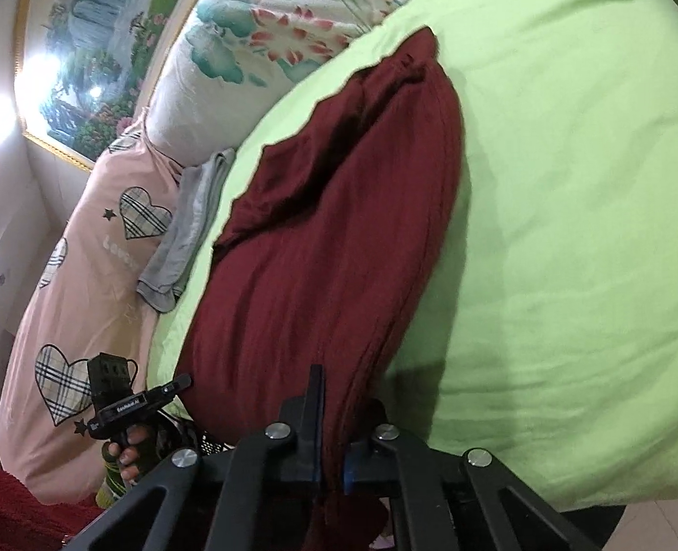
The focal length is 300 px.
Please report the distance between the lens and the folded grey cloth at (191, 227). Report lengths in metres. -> About 0.762 m from the camera.
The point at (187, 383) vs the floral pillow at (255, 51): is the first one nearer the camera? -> Yes.
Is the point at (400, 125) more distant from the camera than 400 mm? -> No.
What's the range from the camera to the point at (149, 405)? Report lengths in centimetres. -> 29.0 cm or so.
